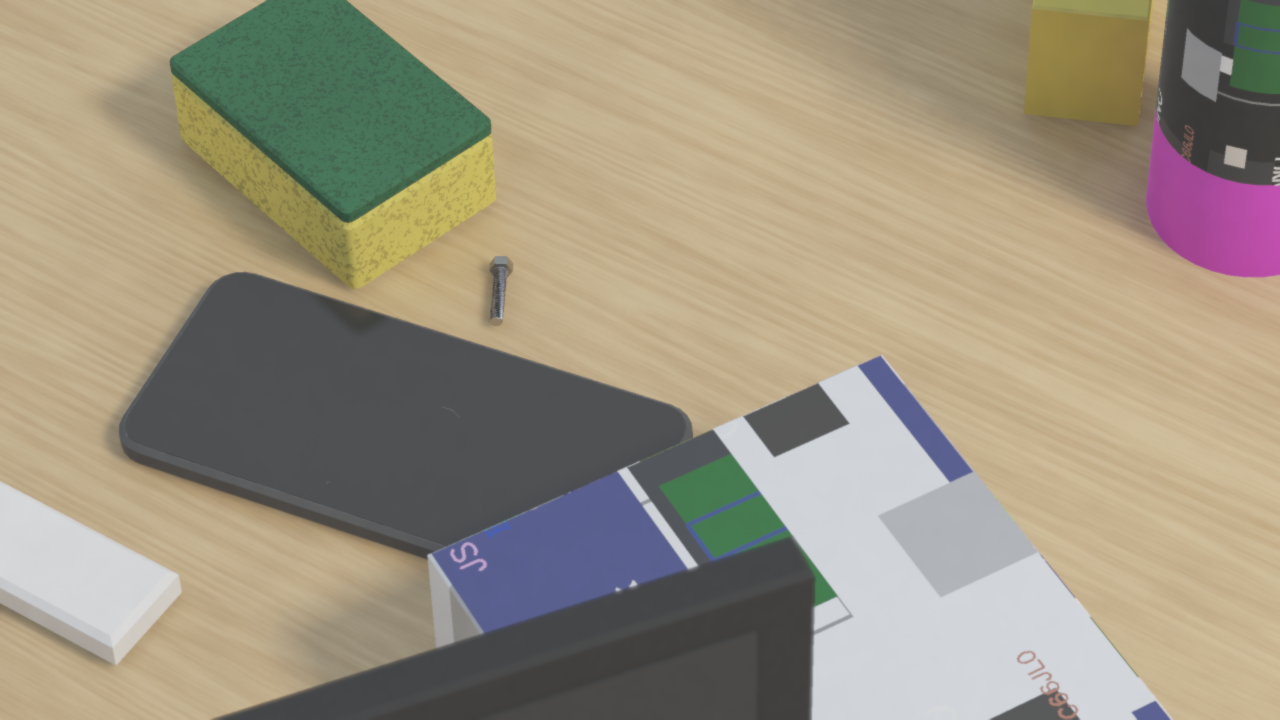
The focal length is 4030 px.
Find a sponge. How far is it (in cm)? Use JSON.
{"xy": [334, 133], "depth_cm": 119.8}
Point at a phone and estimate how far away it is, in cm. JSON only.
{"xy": [376, 418], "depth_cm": 116.1}
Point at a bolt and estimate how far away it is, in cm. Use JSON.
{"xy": [499, 287], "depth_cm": 119.8}
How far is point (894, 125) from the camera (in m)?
1.246
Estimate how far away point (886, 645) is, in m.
1.039
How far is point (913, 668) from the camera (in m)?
1.034
